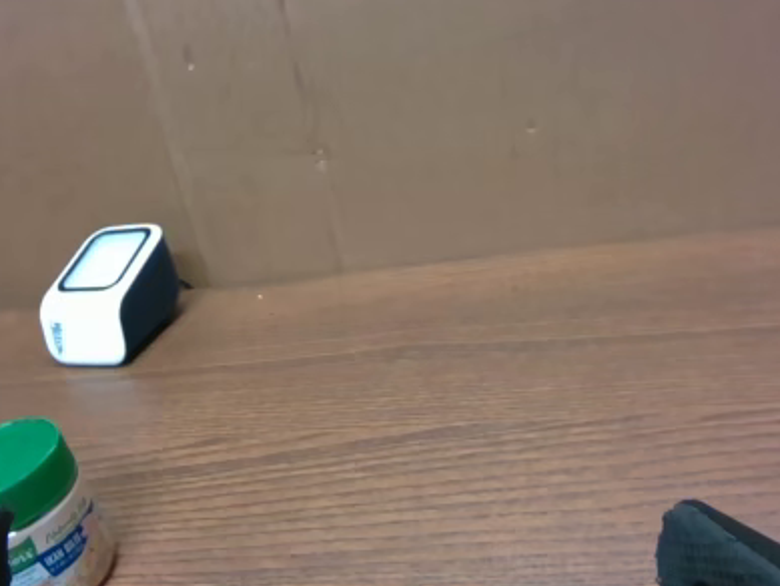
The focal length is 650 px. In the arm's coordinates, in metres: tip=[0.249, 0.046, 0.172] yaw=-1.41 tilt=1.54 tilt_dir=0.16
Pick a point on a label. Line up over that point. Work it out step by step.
Label: at (63, 548)
Where the gripper would land: below the picture
Gap right in the picture ≈ -0.175 m
Gap up in the picture ≈ 0.160 m
Picture right, in the arm's axes = (cos(yaw), sin(yaw)) = (cos(-1.41), sin(-1.41)) = (0.160, -0.987)
Picture up, in the arm's axes = (-sin(yaw), cos(yaw)) = (0.987, 0.160)
Move = gap right · picture right + gap up · picture up = -0.175 · (0.160, -0.987) + 0.160 · (0.987, 0.160) = (0.130, 0.198) m
Goal = tip + move = (0.249, 0.046) + (0.130, 0.198) = (0.379, 0.244) m
Length of the move = √(0.130² + 0.198²) = 0.237 m
Lined up before the move (within 0.02 m)? 0.237 ≥ 0.02, so no
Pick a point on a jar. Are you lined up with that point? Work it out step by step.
Jar: at (15, 464)
Where the gripper would land: below the picture
Gap right in the picture ≈ -0.187 m
Gap up in the picture ≈ 0.173 m
Picture right, in the arm's axes = (cos(yaw), sin(yaw)) = (cos(-1.41), sin(-1.41)) = (0.160, -0.987)
Picture up, in the arm's axes = (-sin(yaw), cos(yaw)) = (0.987, 0.160)
Move = gap right · picture right + gap up · picture up = -0.187 · (0.160, -0.987) + 0.173 · (0.987, 0.160) = (0.141, 0.212) m
Goal = tip + move = (0.249, 0.046) + (0.141, 0.212) = (0.390, 0.258) m
Length of the move = √(0.141² + 0.212²) = 0.255 m
Lined up (within 0.02 m)? 0.255 ≥ 0.02, so no
